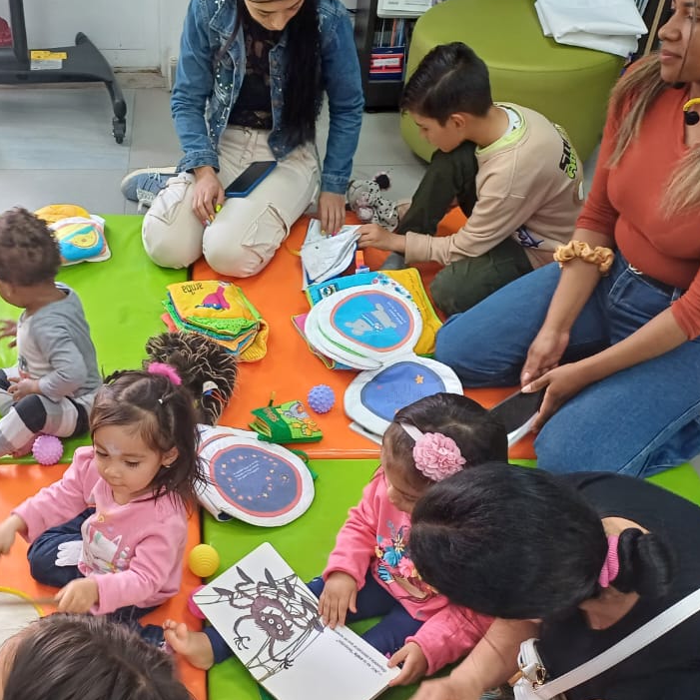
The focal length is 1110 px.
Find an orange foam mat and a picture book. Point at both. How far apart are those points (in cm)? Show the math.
Orange foam mat: at (304, 362), depth ≈ 240.5 cm
Picture book: at (292, 641), depth ≈ 183.6 cm
Difference in the image plane ≈ 49.9 cm
Depth difference = 240.5 - 183.6 = 56.9 cm
Distance = √(difference in the image plane² + depth difference²) = √(49.9² + 56.9²) = 75.7 cm
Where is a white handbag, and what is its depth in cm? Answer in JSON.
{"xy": [605, 660], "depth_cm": 139.5}
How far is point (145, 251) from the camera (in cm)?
266.1
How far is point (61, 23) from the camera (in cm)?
348.8
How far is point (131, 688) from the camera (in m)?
1.18
